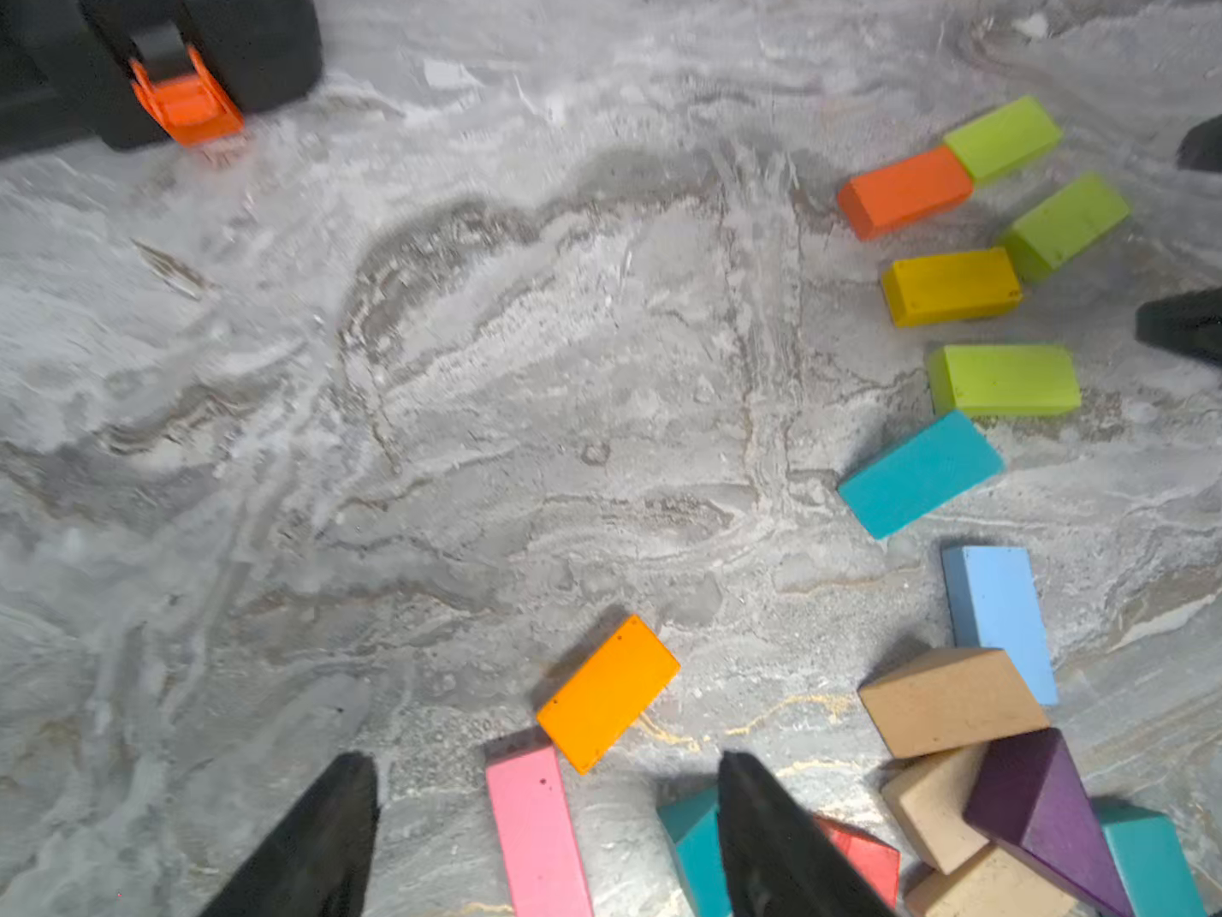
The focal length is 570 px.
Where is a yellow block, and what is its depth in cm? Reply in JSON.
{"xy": [619, 681], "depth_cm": 23.7}
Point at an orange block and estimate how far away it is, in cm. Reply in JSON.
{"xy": [922, 185], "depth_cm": 30.0}
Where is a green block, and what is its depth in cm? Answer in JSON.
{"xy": [1058, 228], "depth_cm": 29.1}
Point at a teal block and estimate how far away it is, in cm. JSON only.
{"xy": [945, 460], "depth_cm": 24.6}
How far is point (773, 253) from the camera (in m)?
0.31
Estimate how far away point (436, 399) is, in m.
0.29
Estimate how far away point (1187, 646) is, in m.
0.25
